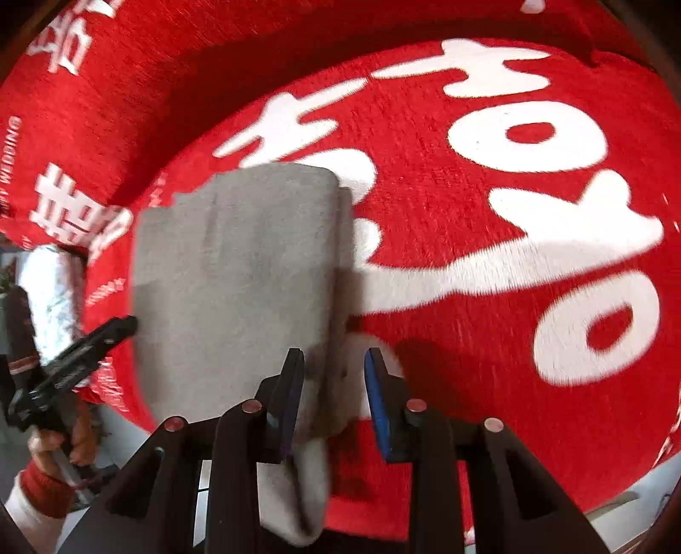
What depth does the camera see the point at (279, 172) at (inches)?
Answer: Approximately 6.5in
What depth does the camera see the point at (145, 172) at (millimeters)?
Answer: Approximately 354mm
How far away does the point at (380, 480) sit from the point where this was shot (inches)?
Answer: Approximately 6.1in
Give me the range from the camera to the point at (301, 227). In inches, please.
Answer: Approximately 6.2in
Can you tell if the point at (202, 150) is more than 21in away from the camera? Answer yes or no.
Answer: No
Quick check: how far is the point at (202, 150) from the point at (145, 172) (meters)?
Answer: Approximately 0.179m
